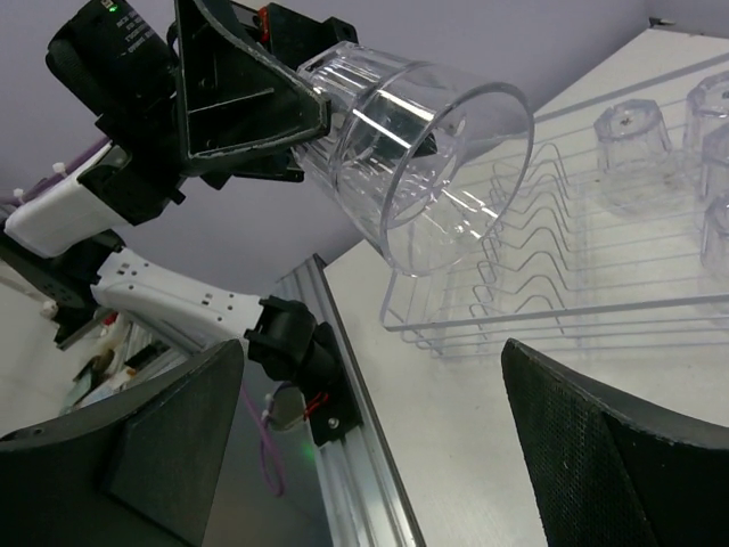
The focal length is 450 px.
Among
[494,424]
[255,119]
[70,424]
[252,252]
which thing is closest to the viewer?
[70,424]

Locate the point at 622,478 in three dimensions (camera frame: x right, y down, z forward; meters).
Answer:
(0.043, 0.034, 0.076)

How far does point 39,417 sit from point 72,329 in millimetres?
1540

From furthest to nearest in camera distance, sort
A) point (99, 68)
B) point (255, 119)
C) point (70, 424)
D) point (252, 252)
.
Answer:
point (252, 252) > point (99, 68) > point (255, 119) > point (70, 424)

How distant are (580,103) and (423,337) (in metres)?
0.471

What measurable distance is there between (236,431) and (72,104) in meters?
0.519

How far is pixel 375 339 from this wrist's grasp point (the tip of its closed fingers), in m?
0.498

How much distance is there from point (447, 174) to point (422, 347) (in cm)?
40.7

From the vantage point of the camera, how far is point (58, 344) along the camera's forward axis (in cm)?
142.8

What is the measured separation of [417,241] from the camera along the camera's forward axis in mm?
201

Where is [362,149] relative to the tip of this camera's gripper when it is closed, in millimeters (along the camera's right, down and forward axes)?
(-3, -66, 16)

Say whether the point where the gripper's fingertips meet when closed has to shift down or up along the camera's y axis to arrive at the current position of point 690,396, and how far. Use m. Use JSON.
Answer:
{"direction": "down", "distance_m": 0.083}

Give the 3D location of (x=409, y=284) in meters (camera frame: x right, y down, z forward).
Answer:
(0.054, 0.006, 0.676)

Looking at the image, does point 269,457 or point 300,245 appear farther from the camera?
point 300,245

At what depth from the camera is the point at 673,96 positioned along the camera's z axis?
2.018 feet

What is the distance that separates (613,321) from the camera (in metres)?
0.469

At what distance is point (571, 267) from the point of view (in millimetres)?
539

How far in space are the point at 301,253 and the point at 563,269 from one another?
0.483 m

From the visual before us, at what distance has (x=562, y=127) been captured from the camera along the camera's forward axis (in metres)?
0.715

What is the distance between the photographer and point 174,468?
9.8cm

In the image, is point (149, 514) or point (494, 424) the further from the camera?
point (494, 424)

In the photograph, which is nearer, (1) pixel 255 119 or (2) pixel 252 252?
(1) pixel 255 119

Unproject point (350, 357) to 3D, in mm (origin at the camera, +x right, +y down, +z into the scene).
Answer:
(-33, 109, 639)

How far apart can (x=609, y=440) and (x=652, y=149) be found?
20.82 inches

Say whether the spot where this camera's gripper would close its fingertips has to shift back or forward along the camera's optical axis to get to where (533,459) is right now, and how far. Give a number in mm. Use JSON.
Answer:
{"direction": "back", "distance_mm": 31}

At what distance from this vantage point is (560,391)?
3.97 inches

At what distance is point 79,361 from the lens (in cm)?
289.0
